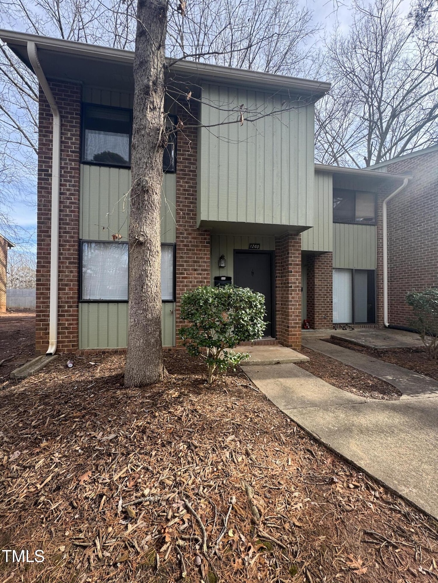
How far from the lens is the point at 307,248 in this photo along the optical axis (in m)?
8.06

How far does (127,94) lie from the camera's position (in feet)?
17.7

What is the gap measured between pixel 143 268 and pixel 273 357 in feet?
10.2

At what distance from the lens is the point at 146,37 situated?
3.28 m

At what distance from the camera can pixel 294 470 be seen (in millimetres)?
2080

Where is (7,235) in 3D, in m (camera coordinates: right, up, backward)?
(-11.64, 3.08, -13.99)

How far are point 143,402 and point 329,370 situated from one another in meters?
3.34

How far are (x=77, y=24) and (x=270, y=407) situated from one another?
1324 cm

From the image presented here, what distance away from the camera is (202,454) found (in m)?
2.15

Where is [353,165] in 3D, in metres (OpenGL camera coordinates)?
(8.03, 7.51, -15.22)

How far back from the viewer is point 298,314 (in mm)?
5980

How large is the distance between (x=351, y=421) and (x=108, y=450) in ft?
8.16

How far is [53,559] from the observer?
4.58ft

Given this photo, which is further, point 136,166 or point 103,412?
point 136,166

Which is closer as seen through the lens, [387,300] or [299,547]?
[299,547]

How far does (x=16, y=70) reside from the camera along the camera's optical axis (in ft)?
30.5

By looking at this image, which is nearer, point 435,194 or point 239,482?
point 239,482

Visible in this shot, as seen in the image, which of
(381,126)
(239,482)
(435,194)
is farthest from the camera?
(381,126)

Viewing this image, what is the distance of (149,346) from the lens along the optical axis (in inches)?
125

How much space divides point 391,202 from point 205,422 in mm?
10258

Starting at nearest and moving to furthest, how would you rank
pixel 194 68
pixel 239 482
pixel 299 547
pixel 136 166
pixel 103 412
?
pixel 299 547
pixel 239 482
pixel 103 412
pixel 136 166
pixel 194 68

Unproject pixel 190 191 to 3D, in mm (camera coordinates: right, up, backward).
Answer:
(-633, 2236, -5668)

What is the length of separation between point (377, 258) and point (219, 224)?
23.1 ft
